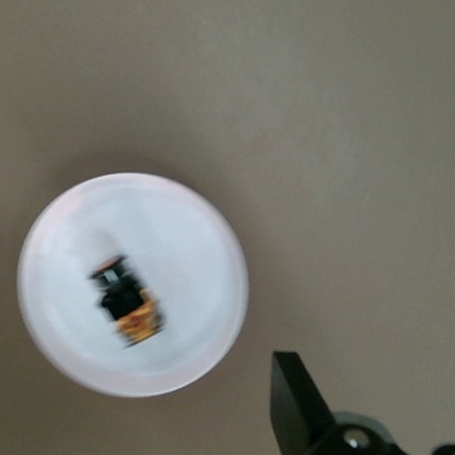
Tell me the sideways offset of the white plate at pixel <180, 246> relative to the end effector. I need it in centimetres. No need to be exact. Say it as you would aloud. -> Right by three centimetres.
The white plate at pixel <180, 246> — how far ahead of the fingertips along the approach axis (centimetres)? No need to be exact. Say it as you would aloud. -> Twenty-six centimetres.
